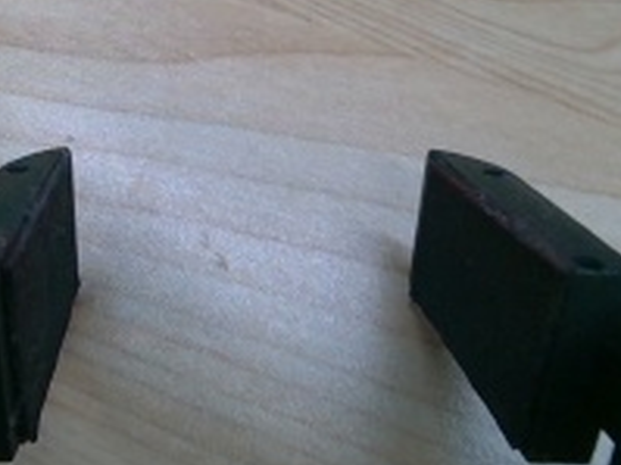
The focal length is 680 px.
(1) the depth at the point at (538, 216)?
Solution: About 8.1 cm.
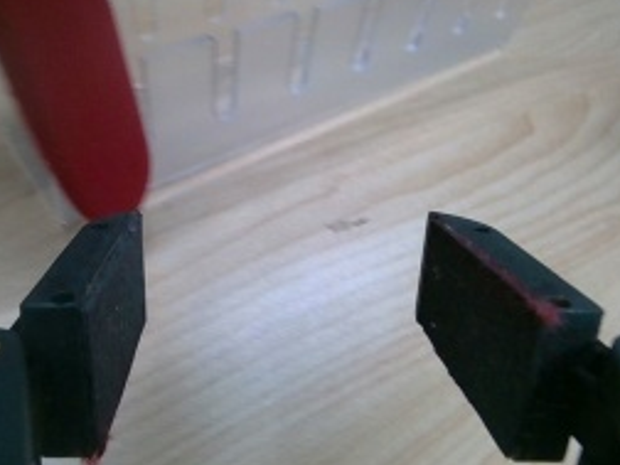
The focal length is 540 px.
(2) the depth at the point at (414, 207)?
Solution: About 29.2 cm.
